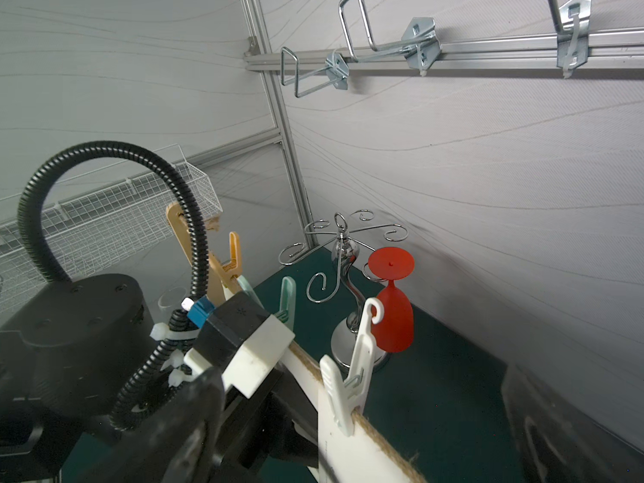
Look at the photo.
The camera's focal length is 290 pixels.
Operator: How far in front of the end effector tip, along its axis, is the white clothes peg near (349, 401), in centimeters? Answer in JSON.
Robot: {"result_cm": 4.3}
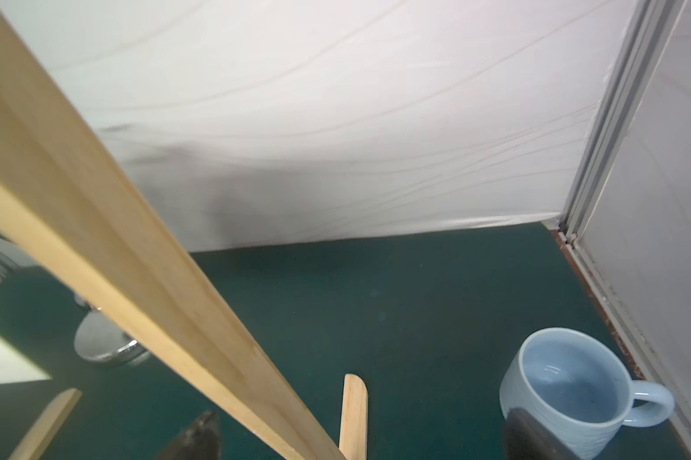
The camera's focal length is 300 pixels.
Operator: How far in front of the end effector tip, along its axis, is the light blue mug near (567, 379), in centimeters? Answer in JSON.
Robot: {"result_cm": 18.1}
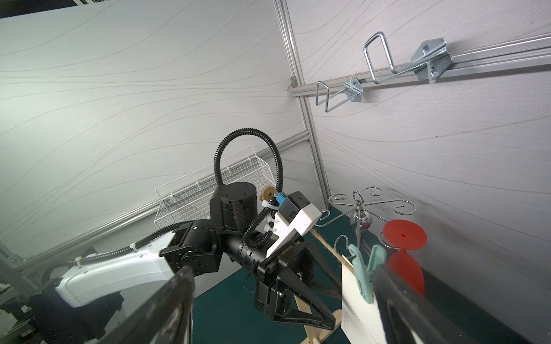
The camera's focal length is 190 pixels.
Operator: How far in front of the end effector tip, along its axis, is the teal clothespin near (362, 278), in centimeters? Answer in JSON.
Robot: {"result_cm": 6.2}
